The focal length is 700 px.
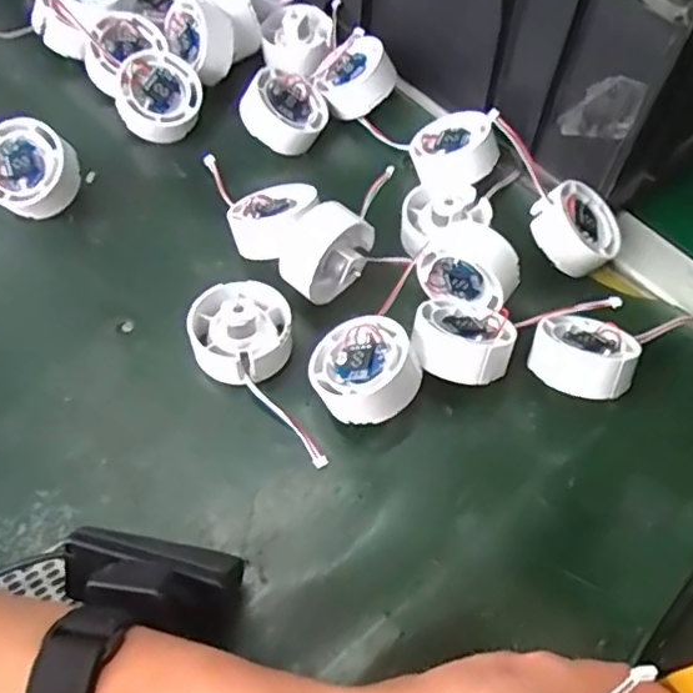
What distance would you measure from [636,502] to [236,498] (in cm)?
20.2

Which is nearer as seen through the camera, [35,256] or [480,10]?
[35,256]

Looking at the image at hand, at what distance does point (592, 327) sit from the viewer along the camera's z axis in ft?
1.282

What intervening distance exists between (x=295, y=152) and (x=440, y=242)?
0.467 ft

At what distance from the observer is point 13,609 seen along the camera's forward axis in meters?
0.259

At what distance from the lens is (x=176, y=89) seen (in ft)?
1.568

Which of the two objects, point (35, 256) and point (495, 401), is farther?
point (35, 256)

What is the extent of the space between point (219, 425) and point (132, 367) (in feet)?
0.200

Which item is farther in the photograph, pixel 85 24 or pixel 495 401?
pixel 85 24

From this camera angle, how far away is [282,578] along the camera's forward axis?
1.067ft

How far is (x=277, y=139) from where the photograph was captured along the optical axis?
469 mm

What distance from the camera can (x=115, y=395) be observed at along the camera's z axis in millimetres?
380

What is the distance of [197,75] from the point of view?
19.34 inches

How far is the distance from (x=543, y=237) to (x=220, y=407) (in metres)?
0.215

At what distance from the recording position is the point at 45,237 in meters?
0.444

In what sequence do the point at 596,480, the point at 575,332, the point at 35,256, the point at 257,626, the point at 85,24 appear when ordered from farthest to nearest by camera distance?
the point at 85,24 → the point at 35,256 → the point at 575,332 → the point at 596,480 → the point at 257,626

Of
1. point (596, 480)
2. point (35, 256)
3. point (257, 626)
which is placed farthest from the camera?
point (35, 256)

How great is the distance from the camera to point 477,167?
44.6 cm

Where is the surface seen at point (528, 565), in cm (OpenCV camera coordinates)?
(8.8, 10.5, 33.1)

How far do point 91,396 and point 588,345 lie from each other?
0.268m

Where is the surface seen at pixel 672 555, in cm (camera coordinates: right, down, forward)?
(16.2, 10.4, 34.0)

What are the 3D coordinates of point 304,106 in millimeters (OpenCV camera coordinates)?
(-29, -163, 480)

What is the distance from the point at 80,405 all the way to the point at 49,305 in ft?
0.247
